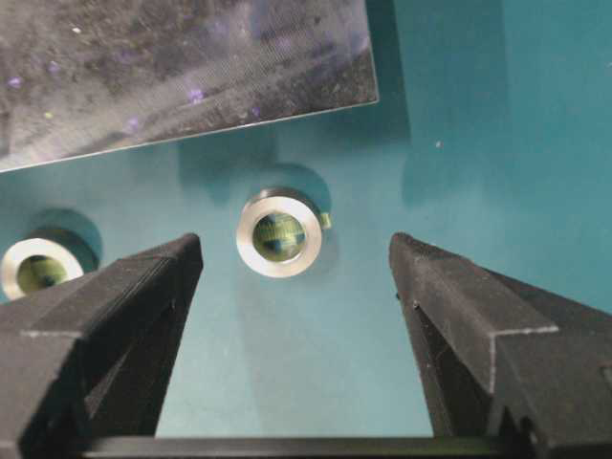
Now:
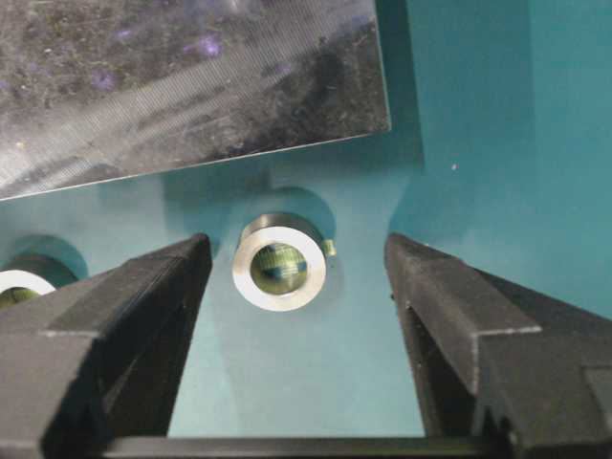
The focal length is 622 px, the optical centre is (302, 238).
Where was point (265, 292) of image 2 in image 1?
[265, 258]
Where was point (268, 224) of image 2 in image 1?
[268, 195]
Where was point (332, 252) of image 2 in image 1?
[328, 225]
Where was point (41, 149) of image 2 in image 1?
[67, 119]
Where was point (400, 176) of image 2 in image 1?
[389, 152]
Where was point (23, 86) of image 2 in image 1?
[53, 62]
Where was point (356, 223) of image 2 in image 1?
[349, 196]
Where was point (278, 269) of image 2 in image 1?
[278, 240]
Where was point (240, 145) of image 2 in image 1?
[244, 115]
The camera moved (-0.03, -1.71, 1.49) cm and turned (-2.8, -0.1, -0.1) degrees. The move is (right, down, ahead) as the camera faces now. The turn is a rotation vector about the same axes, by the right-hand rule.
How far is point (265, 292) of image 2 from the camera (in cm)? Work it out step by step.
In image 1: (265, 258)
Lens distortion: small
Corrected for the turn = (265, 258) rotated by (2.8, 0.1, 0.1) degrees = (266, 228)
Parallax in y = 228 - 292 = -64 px
Pixels from centre = 228 - 238 = -10 px
Depth = (focal length × move down - pixels from centre × move ahead) / parallax = (622 × (-1.71) - (-10) × 1.49) / (-64) = (-1063.62 - (-14.9)) / (-64) = -1048.72 / (-64) = 16.4 cm
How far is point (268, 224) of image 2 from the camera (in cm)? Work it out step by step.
In image 1: (268, 195)
Lens distortion: small
Corrected for the turn = (268, 195) rotated by (2.8, 0.1, 0.1) degrees = (269, 164)
Parallax in y = 164 - 224 = -60 px
Pixels from centre = 164 - 238 = -74 px
Depth = (focal length × move down - pixels from centre × move ahead) / parallax = (622 × (-1.71) - (-74) × 1.49) / (-60) = (-1063.62 - (-110.26)) / (-60) = -953.36 / (-60) = 15.9 cm
